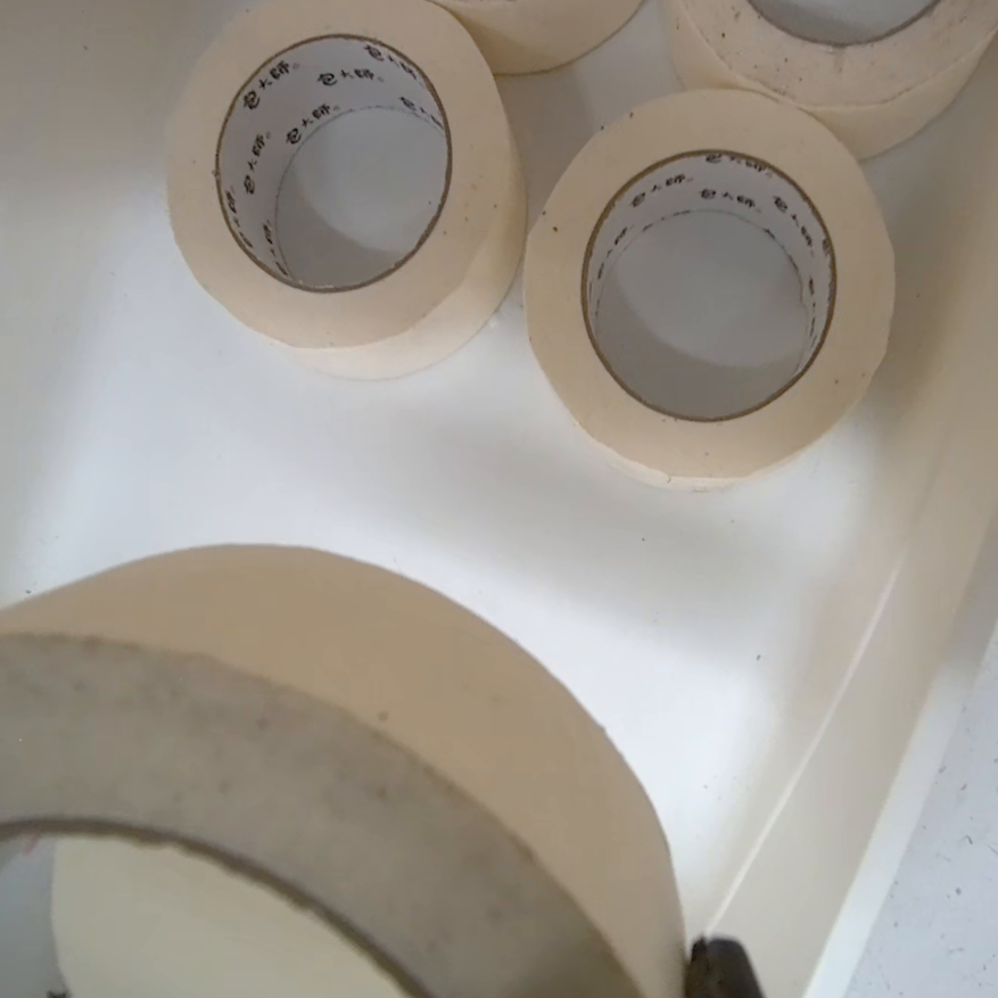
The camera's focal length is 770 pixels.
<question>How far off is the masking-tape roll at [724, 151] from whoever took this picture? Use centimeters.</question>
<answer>24.6 cm</answer>
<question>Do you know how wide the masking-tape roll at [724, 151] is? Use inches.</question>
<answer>4.5 in</answer>
